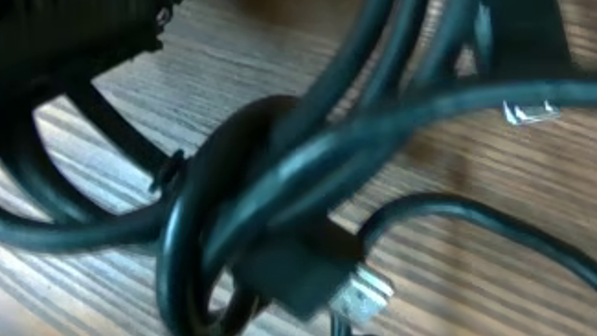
Between point [221, 100] and point [127, 235], which is further from where the shot was taken?
Point [221, 100]

Tell me the distance between the camera and point [366, 228]. Give it in millimetres. No need to be exact.
Roughly 182 millimeters

distance point [212, 56] and point [221, 100]
Give it in millimetres. No need to be exact.
Roughly 15 millimeters

So which is further, point [447, 63] or point [212, 56]?
Point [212, 56]

Point [434, 234] closer than point [48, 15]? (Y/N)
N

What's the straight distance from point [434, 234] over to point [447, 63]? Give it in millimetres. No need to be exact.
Roughly 92 millimeters

